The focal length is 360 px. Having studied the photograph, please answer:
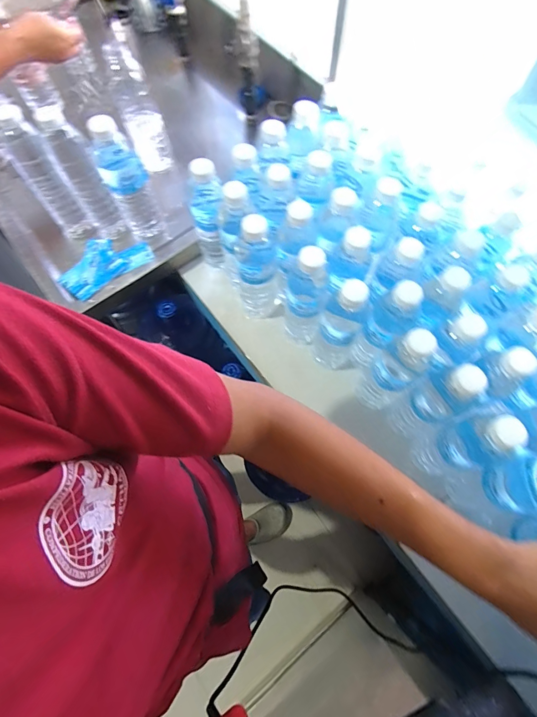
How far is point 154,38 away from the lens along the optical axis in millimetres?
842

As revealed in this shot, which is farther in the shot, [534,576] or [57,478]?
[534,576]

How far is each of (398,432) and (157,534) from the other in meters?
0.394

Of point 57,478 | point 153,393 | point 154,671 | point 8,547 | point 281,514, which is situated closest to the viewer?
point 8,547

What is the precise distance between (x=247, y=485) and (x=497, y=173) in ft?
3.768

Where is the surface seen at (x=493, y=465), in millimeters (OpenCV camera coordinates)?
(263, 125, 417)

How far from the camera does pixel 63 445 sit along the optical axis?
18.5cm

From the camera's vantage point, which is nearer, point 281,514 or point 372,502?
point 372,502

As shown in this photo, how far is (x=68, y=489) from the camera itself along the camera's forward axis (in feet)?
0.625

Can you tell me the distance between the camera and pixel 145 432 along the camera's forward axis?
9.13 inches

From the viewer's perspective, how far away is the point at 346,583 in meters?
1.177

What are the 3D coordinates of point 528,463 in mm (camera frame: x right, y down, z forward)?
(289, 116, 396)

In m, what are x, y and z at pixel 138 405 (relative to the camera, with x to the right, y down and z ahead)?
(-0.080, 0.029, 0.219)

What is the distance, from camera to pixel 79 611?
7.72 inches

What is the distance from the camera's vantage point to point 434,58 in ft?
1.828

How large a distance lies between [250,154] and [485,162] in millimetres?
324

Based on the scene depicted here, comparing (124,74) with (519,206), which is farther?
(124,74)

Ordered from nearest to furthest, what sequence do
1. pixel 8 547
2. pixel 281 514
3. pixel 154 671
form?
pixel 8 547, pixel 154 671, pixel 281 514

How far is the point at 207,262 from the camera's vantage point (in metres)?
0.658

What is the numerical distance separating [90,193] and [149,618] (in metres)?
0.601

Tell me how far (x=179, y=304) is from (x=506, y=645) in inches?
40.83

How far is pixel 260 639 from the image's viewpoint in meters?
1.162

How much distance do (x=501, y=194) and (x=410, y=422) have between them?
1.117ft
